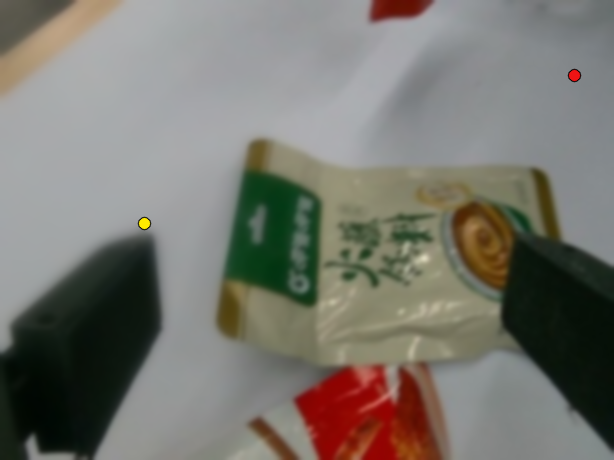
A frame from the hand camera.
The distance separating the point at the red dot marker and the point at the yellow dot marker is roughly 30 cm.
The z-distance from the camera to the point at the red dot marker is 29 cm.
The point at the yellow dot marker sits 26 cm from the camera.
